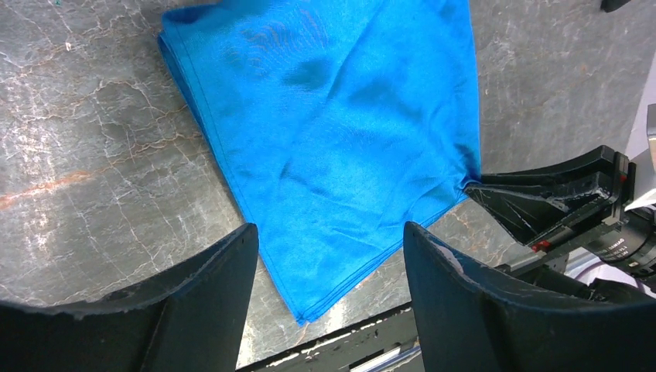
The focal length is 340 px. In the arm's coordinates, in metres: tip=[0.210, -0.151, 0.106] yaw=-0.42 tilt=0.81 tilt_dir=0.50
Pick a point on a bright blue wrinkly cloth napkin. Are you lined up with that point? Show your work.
Bright blue wrinkly cloth napkin: pixel (326, 85)
Where the gripper would land if lowered straight down: (254, 183)
Gap right in the picture ≈ 0.057 m
Gap up in the picture ≈ 0.064 m
Picture right, in the arm's axes = (cos(yaw), sin(yaw)) = (cos(-0.42), sin(-0.42)) = (0.913, -0.408)
Picture up, in the arm's axes = (-sin(yaw), cos(yaw)) = (0.408, 0.913)
Move = gap right × picture right + gap up × picture up = 0.057 × (0.913, -0.408) + 0.064 × (0.408, 0.913) = (0.078, 0.035) m
Goal = tip + move = (0.210, -0.151) + (0.078, 0.035) = (0.288, -0.116) m
Length of the move = √(0.078² + 0.035²) = 0.085 m
Lined up (within 0.02 m)? 0.085 ≥ 0.02, so no
